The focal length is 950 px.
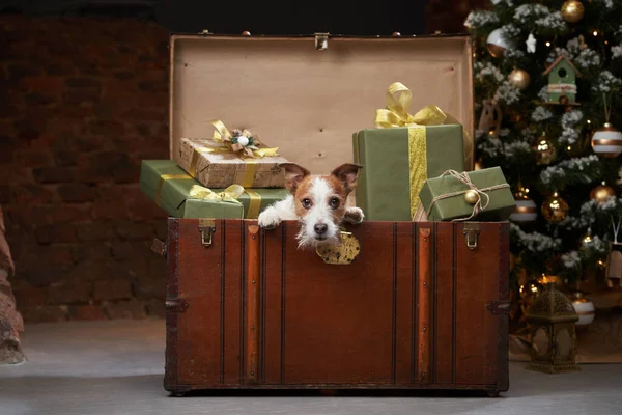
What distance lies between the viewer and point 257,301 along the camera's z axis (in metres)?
3.43

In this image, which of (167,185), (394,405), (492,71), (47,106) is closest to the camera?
(394,405)

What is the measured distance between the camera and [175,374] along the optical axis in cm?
342

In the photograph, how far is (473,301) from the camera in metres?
3.48

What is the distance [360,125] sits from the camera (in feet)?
15.2

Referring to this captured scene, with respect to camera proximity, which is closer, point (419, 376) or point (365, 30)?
point (419, 376)

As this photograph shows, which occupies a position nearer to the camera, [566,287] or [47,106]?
[566,287]

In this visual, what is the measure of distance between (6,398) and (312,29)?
3713mm

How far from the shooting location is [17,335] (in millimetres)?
4328

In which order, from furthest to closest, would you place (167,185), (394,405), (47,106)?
(47,106), (167,185), (394,405)

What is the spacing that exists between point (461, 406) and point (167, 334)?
1.08 metres

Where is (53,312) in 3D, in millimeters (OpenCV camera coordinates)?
(-1621, 662, 5973)

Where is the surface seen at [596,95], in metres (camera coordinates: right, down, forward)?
(1.40, -0.55, 4.66)

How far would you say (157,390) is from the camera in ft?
11.8

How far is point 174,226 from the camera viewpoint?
134 inches

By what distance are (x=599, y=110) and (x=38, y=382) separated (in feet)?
9.55

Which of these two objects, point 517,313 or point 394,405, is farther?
point 517,313

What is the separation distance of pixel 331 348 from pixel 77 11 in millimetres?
3443

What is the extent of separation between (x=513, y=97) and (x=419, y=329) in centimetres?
174

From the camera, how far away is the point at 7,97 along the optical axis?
591 cm

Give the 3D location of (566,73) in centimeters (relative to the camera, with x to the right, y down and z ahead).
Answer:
(126, -66, 466)

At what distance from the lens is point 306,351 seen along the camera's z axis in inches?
136

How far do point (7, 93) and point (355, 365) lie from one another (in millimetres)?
3442
